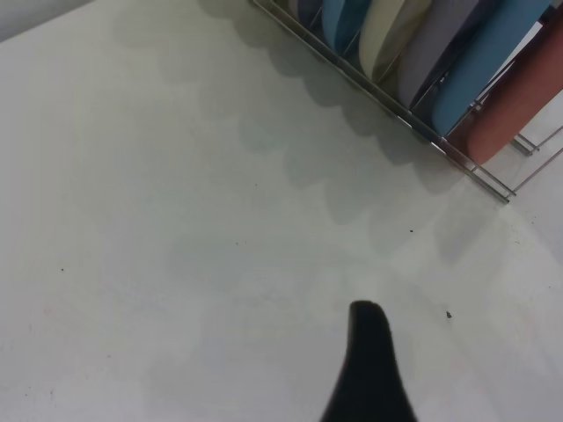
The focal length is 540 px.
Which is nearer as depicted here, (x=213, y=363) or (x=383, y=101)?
(x=213, y=363)

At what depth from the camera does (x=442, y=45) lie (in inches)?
13.72

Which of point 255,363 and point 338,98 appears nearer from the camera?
point 255,363

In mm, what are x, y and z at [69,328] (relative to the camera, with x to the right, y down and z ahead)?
(-103, 53, 257)

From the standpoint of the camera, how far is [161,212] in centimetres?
31.1

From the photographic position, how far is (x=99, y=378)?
0.25m

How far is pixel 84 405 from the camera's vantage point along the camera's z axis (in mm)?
242

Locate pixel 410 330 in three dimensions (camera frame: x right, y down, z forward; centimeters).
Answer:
(7.7, 7.1, 34.0)

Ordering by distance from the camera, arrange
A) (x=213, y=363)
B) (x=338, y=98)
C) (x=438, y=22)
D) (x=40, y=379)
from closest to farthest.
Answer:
(x=40, y=379) → (x=213, y=363) → (x=438, y=22) → (x=338, y=98)

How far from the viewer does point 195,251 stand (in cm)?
30.7

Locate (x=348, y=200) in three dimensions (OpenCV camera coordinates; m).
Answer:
(0.043, -0.012, 0.380)

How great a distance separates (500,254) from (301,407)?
0.22 meters

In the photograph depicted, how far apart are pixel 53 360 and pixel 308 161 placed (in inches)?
8.30

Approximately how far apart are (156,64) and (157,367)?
211mm

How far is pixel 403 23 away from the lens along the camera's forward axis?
356mm

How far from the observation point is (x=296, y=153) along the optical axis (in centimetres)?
38.3

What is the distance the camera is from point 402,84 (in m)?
0.40

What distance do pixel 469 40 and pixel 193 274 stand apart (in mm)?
231

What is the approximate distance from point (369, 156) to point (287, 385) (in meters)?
0.20

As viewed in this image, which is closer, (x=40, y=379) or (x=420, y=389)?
(x=40, y=379)

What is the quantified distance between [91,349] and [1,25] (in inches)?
8.54

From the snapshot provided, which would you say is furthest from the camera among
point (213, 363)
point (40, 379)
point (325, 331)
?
point (325, 331)

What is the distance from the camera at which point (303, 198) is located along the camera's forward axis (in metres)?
0.36
